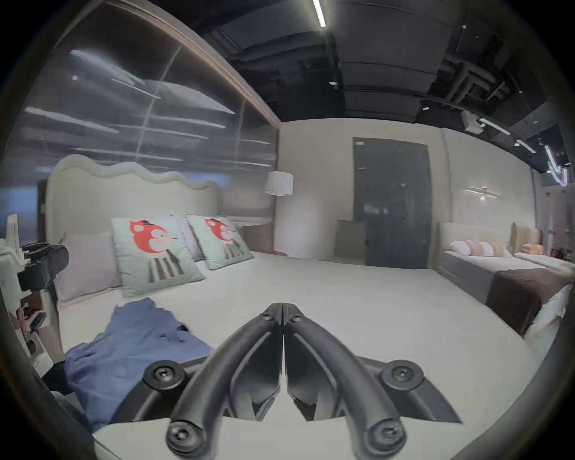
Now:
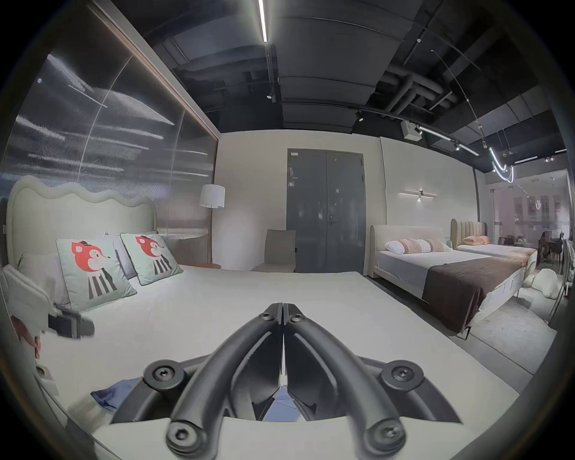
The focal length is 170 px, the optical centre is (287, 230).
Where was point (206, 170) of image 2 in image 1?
[269, 160]
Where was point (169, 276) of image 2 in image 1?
[240, 261]
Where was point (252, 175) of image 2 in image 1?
[317, 164]
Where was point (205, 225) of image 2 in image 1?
[268, 213]
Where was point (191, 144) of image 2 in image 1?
[252, 133]
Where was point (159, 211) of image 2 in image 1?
[224, 196]
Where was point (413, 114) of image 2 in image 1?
[471, 104]
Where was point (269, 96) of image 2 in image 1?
[331, 82]
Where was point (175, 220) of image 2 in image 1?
[240, 207]
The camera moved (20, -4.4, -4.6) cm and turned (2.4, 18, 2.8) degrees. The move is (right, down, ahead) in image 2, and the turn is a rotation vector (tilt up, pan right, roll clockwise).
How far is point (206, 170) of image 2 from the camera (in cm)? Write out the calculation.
Same point in image 1: (269, 160)
Lens distortion: too large to triangulate
Estimated depth ≈ 266.8 cm
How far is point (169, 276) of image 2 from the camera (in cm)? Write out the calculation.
Same point in image 1: (240, 261)
Lens distortion: too large to triangulate
Estimated depth ≈ 101.7 cm
